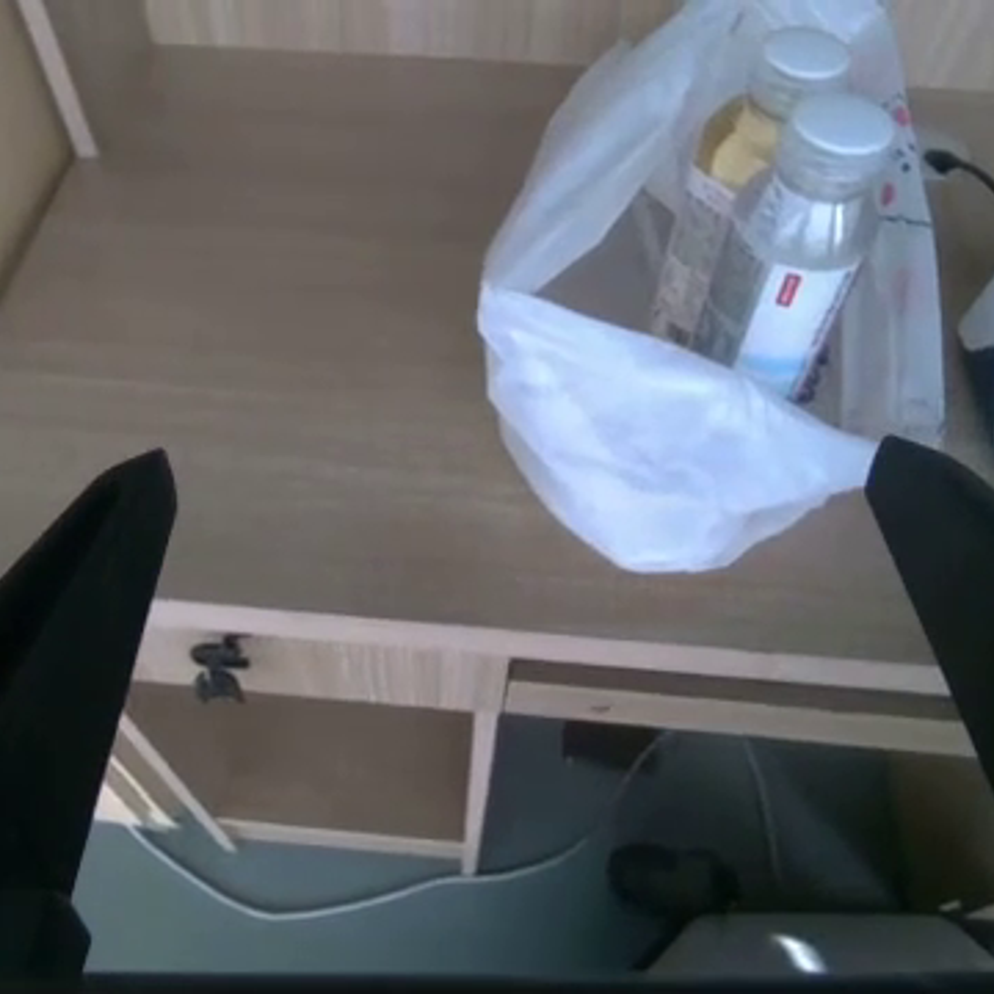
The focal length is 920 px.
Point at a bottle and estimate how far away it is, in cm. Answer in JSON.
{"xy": [804, 208], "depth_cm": 34.9}
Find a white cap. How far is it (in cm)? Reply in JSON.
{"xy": [804, 56], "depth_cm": 38.5}
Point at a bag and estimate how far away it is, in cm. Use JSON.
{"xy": [669, 456], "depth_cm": 38.8}
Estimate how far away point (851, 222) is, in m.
0.348
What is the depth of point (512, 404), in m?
0.394
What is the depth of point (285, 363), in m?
0.532
